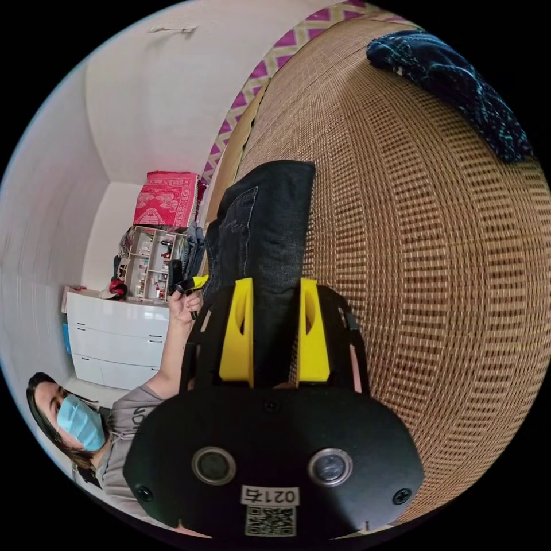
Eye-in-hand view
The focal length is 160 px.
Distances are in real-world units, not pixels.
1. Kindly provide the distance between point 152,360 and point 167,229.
2.39 meters
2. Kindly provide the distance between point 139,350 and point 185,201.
2.67 meters
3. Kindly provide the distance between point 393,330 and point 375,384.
0.06 meters
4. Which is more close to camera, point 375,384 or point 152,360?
Point 375,384
